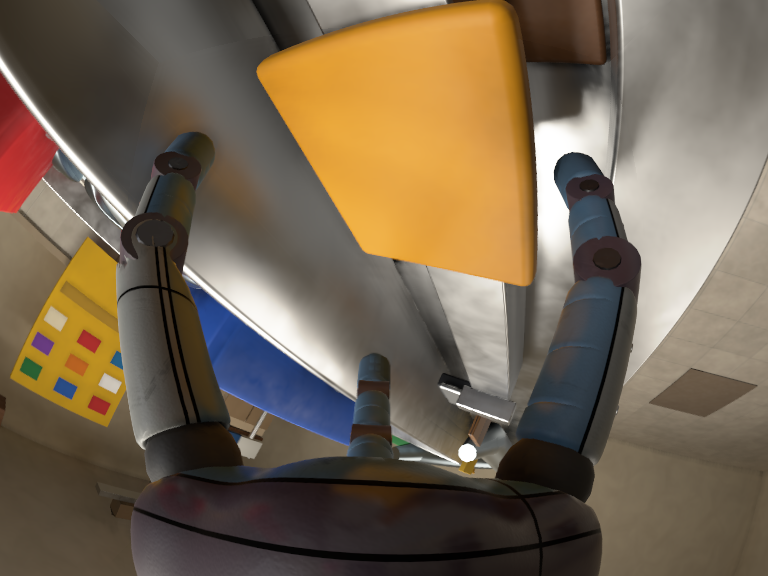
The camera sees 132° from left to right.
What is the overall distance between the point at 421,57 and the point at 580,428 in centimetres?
8.8

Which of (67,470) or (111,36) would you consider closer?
(111,36)

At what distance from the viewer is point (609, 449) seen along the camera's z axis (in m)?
3.079

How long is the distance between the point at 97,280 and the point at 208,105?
284.9cm

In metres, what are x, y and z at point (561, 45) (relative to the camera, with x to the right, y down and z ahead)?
(0.068, -0.092, 0.090)

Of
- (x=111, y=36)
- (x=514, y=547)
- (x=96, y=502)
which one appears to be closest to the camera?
(x=514, y=547)

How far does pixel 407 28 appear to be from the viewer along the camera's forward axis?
63 mm

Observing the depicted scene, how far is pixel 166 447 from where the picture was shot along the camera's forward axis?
42 mm

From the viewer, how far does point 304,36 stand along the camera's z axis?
14.4cm

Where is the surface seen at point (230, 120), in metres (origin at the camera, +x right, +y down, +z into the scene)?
(-0.080, -0.088, 0.146)

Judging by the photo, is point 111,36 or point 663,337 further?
point 663,337

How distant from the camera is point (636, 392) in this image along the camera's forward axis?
1974 millimetres

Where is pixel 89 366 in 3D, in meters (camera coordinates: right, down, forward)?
(-2.461, 0.656, 1.961)

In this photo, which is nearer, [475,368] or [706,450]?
[475,368]

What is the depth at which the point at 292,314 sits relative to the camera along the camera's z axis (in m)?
0.219

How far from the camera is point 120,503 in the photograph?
198.7 cm

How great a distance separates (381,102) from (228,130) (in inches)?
4.10

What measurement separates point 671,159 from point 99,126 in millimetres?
218

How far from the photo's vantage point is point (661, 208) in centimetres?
9.3

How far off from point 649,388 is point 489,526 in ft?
9.007

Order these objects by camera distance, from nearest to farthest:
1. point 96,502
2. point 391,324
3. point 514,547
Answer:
point 514,547
point 391,324
point 96,502

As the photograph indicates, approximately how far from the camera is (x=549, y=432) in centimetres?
4.9

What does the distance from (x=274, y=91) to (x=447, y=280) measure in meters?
0.143
